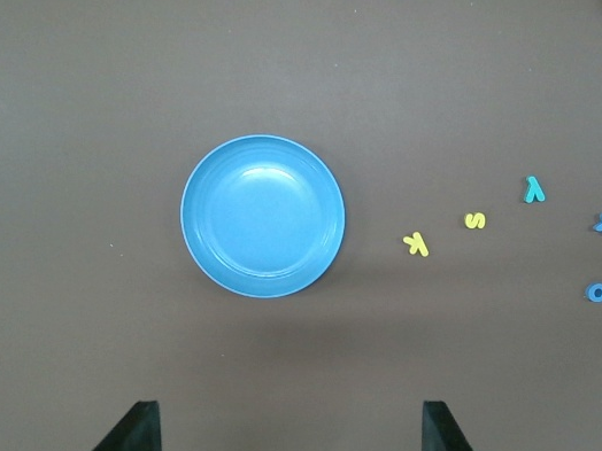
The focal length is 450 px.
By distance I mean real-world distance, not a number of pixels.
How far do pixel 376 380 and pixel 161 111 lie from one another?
1.440 ft

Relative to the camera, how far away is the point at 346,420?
0.590 m

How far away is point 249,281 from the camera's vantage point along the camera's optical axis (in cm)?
55.8

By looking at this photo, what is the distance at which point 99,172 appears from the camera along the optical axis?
569 millimetres

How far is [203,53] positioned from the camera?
1.783 ft

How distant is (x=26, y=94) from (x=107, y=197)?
0.510ft

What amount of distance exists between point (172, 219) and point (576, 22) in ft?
1.772

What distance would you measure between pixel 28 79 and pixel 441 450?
2.045ft

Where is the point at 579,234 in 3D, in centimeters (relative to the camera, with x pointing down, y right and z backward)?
(1.1, 35.1, -54.3)

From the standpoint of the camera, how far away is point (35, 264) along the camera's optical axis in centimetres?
58.9

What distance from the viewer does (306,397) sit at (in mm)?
590

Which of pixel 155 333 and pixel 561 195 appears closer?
pixel 561 195

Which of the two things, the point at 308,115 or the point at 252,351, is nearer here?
the point at 308,115

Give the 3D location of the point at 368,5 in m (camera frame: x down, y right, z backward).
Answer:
(-0.258, 0.079, -0.526)

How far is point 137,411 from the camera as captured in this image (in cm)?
14.1

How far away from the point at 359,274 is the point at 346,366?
0.126 metres

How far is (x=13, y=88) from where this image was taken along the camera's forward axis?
1.844ft

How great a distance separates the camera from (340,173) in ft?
1.809

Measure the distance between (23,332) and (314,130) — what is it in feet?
1.536

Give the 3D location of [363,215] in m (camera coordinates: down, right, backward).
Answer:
(-0.013, 0.079, -0.556)

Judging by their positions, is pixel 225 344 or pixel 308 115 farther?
pixel 225 344
